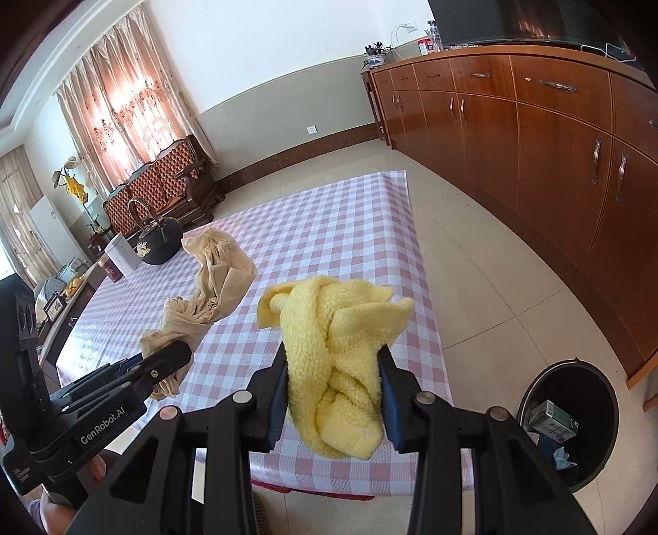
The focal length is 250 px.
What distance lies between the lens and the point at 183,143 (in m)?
1.985

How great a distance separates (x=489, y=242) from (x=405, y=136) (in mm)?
1175

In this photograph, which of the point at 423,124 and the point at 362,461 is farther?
the point at 423,124

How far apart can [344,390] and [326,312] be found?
0.032 m

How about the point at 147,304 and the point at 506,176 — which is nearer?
the point at 147,304

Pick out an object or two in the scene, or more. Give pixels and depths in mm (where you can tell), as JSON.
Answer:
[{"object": "black trash bin", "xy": [575, 412]}, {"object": "knotted yellow towel", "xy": [333, 341], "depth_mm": 96}, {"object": "padded bench", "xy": [164, 185], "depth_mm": 2151}]

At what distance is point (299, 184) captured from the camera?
1974mm

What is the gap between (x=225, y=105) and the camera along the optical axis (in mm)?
1941

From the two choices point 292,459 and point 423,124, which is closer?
point 292,459

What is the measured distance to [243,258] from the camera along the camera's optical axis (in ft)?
0.560

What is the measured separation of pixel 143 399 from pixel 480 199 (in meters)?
1.341

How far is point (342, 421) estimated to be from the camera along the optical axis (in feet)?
0.278

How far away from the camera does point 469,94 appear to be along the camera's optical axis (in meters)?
0.703

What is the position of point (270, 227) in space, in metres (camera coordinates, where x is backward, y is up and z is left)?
(-0.465, 0.107, 0.116)

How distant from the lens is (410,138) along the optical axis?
153.9 cm

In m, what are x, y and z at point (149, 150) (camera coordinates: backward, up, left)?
(-2.010, 1.505, 2.063)

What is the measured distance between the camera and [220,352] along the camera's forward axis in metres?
0.273

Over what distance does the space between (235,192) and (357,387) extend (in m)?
2.831
